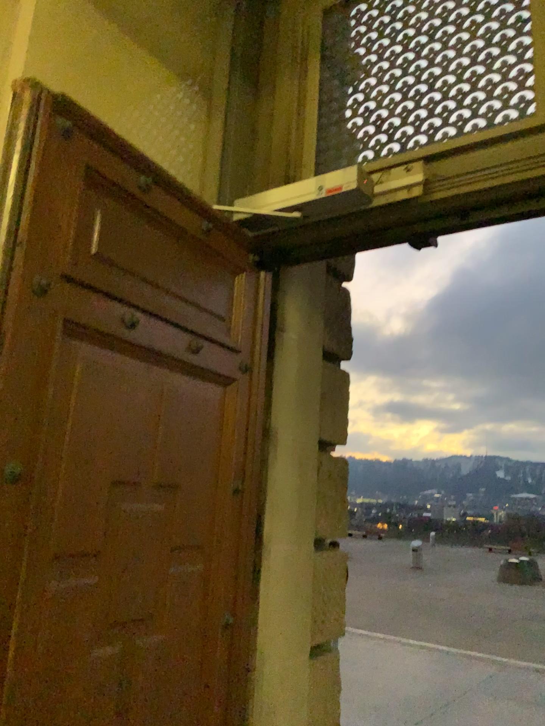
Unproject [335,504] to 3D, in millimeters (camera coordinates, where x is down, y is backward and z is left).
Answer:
(814, -3283, -346)

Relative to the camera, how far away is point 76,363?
1819 millimetres

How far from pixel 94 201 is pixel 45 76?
881mm

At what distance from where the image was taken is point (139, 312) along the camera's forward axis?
2.08 metres

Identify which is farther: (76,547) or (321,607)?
(321,607)

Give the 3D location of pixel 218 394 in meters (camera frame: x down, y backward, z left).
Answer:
(0.16, -2.49, 0.22)

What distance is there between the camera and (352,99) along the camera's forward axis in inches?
116

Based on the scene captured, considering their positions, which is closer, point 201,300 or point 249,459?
point 201,300

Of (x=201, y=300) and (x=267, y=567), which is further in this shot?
(x=267, y=567)

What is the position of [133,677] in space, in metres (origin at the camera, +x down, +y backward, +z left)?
(1.05, -1.96, 0.45)

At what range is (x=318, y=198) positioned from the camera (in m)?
2.62

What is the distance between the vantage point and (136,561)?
79.2 inches

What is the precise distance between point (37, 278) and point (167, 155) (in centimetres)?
153

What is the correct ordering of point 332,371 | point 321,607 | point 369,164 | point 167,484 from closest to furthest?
point 167,484, point 369,164, point 321,607, point 332,371

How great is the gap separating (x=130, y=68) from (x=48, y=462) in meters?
1.99

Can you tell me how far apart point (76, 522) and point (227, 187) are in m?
1.90

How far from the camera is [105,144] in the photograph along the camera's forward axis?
1941 mm

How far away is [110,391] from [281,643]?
5.05ft

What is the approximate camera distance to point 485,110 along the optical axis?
252cm

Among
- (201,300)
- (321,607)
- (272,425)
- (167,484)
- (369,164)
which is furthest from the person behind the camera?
(321,607)

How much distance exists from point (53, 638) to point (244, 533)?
100 cm

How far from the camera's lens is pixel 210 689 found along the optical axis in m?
2.32

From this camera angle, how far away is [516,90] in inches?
96.6
